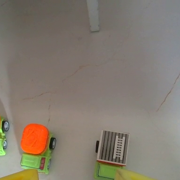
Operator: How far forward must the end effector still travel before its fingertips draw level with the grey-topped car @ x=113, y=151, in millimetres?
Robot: around 61 millimetres
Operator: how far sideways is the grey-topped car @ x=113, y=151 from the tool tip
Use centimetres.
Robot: right 3.2 centimetres
